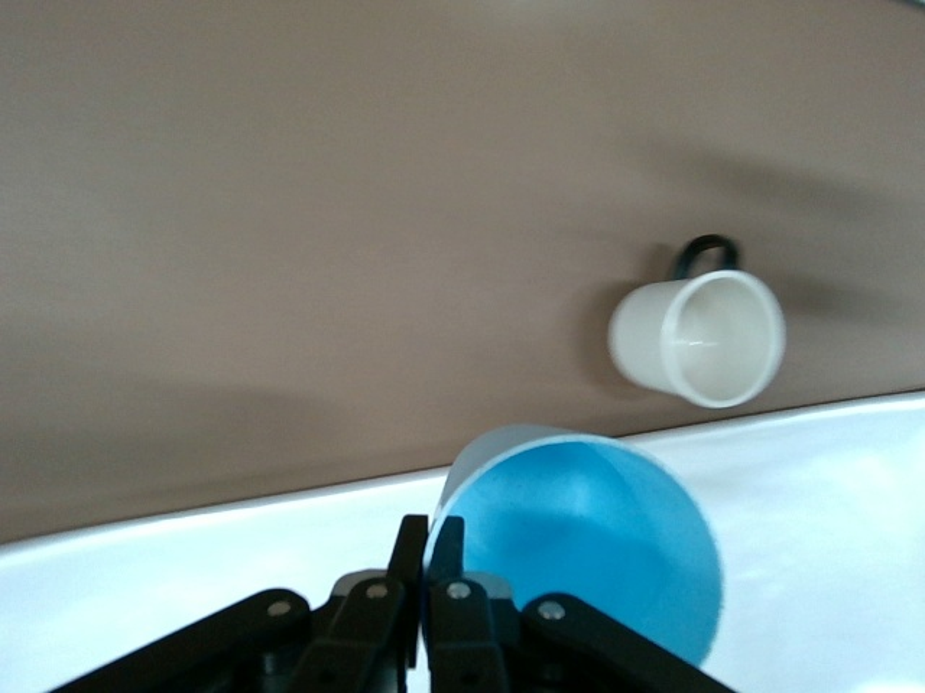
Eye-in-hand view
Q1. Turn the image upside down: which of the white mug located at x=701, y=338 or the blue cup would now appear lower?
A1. The white mug.

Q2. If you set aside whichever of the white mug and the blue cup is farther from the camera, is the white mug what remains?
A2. No.

